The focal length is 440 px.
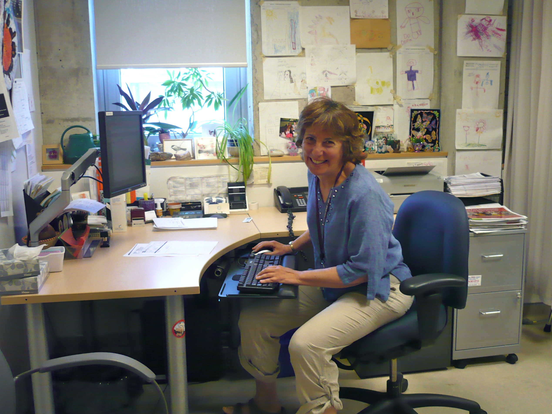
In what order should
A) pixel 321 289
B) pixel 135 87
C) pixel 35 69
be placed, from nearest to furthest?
pixel 321 289
pixel 35 69
pixel 135 87

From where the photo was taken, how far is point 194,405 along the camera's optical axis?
6.63 feet

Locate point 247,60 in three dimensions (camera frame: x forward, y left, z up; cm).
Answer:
(280, 18, 94)

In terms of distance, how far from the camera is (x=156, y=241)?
198cm

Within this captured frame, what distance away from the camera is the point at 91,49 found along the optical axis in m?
2.61

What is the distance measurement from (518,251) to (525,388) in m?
0.67

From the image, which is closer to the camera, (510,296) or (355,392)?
(355,392)

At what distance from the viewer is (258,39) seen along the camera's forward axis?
275cm

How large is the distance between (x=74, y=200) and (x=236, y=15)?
157cm

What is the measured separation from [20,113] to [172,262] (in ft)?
3.99

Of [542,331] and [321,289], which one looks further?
[542,331]

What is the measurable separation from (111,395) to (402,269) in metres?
1.30

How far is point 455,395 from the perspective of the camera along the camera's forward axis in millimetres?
2059

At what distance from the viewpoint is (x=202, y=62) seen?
8.95 ft

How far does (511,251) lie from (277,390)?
1389 millimetres

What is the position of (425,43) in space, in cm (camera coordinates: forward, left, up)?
(287, -99, 107)

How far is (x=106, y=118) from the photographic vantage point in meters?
1.83

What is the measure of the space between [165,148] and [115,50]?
2.16 feet

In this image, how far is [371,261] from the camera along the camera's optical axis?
1451 millimetres

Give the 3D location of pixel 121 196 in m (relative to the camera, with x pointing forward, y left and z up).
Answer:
(2.20, 0.78, 0.05)

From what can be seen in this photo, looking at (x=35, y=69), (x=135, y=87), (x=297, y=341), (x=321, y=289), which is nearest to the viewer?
(x=297, y=341)

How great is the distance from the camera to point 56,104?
259cm

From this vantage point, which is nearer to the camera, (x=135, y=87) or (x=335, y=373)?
(x=335, y=373)
